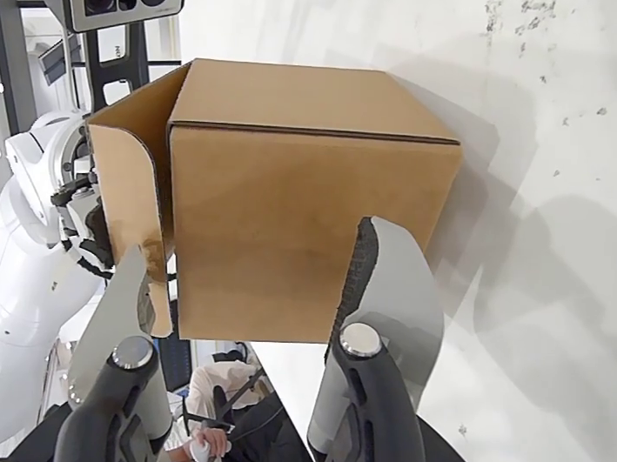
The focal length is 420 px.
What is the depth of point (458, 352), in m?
0.149
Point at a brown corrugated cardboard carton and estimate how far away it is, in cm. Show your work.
Position in the image: (255, 170)
Opposite edges: (102, 196), (442, 206)
Span in the image = sqrt((442 - 102)^2 + (206 - 196)^2) = 340 px
True span: about 10.3 cm
Distance from the camera = focal length * true span / span in the image = 420 * 10.3 / 340 = 12.7 cm
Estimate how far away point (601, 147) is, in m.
0.093
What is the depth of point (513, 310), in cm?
12.4
